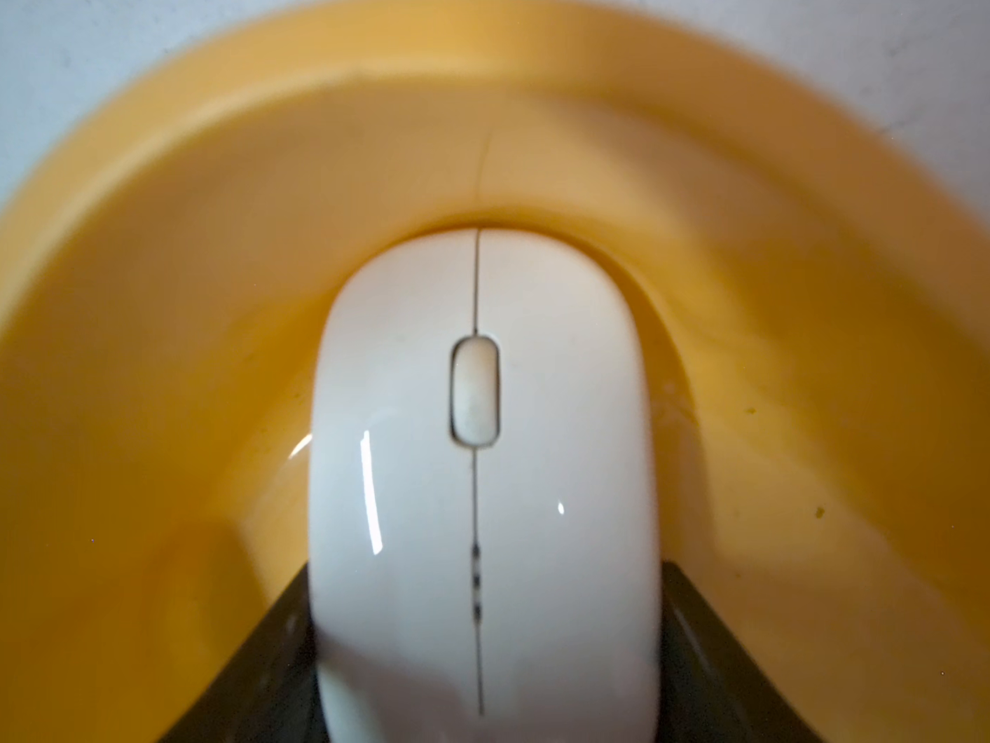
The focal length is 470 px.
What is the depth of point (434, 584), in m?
0.072
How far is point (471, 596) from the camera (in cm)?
7.1
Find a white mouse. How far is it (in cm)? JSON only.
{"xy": [483, 510], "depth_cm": 7.3}
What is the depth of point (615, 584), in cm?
7.1
